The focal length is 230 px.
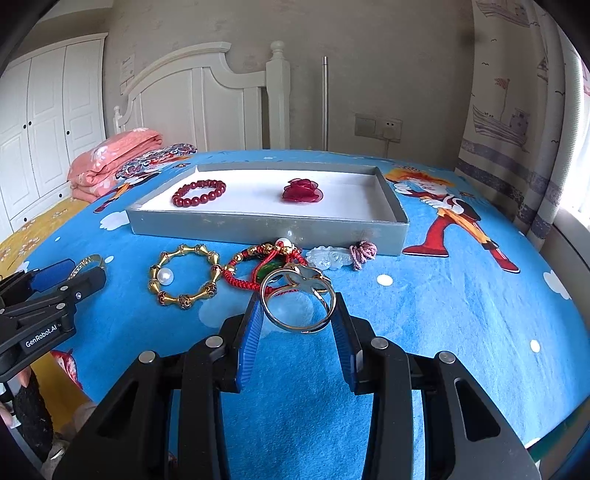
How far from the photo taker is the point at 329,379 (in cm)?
10.1

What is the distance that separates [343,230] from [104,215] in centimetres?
37.5

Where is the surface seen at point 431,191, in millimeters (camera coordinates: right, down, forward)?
(227, -88, 327)

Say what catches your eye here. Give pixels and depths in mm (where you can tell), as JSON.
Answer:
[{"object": "red cord bracelet", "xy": [251, 273]}, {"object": "gold bamboo bracelet", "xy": [184, 275]}, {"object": "pale jade pendant", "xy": [328, 256], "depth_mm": 170}, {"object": "silver ring bangle", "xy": [298, 305]}, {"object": "red bead bracelet", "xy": [199, 193]}]

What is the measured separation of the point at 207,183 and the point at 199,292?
0.226 metres

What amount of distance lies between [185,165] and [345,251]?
0.464 metres

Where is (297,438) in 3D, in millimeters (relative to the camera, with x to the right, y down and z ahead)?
(0, 88, 75)

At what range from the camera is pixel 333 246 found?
188 millimetres

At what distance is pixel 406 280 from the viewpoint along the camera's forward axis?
160 millimetres

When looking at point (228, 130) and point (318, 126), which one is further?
point (228, 130)

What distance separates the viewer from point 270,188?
30.5 centimetres

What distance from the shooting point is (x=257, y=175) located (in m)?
0.327

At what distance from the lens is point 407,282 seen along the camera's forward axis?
0.518 feet

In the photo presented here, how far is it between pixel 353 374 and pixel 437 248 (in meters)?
0.181

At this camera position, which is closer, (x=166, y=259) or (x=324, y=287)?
(x=324, y=287)

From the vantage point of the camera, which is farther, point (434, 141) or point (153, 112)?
point (153, 112)

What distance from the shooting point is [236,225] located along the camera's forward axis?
0.625ft

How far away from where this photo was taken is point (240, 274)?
0.169 meters
